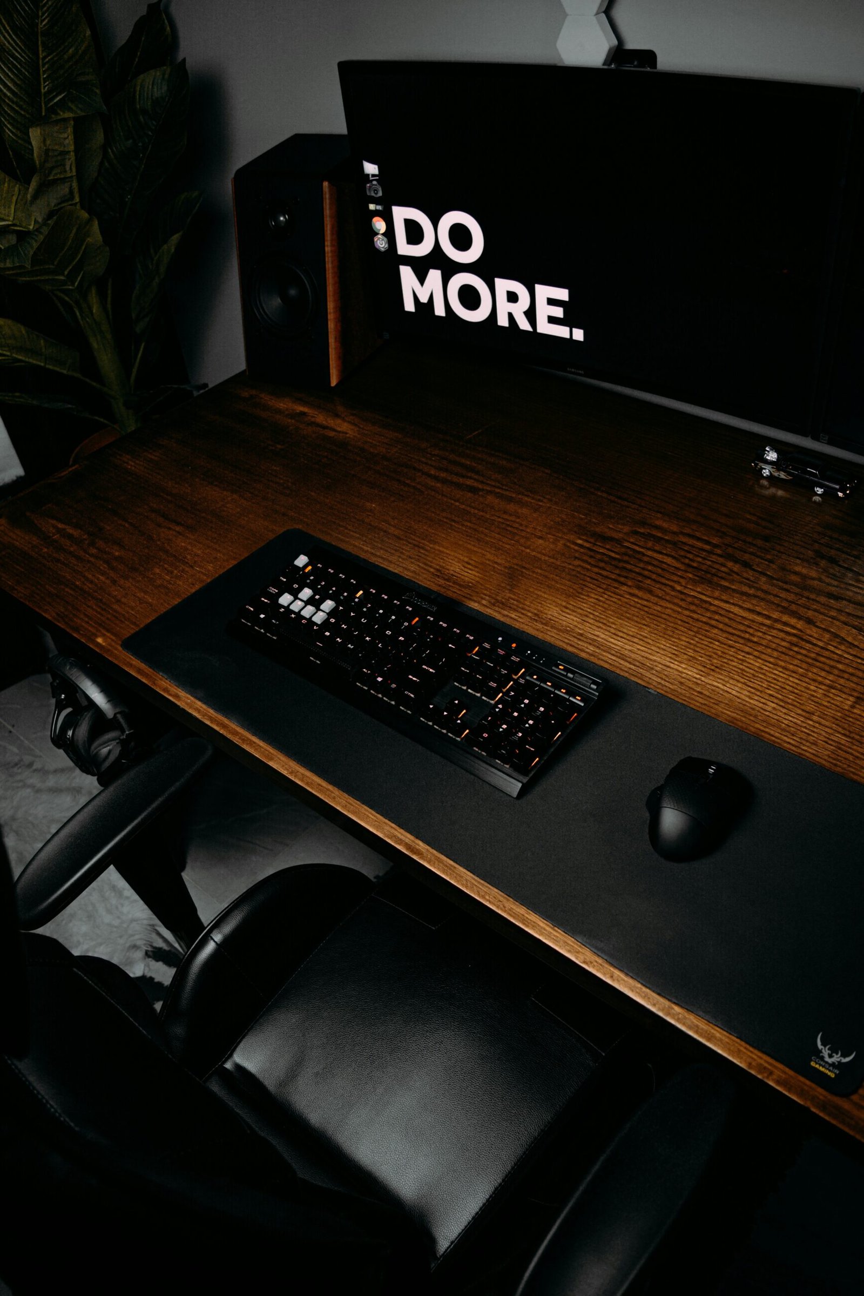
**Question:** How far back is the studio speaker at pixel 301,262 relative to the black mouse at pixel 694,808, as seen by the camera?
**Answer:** 0.58 metres more distance.

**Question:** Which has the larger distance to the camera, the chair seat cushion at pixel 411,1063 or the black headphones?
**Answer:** That would be the black headphones.

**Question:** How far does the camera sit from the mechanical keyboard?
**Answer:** I'd say 1.35 metres.

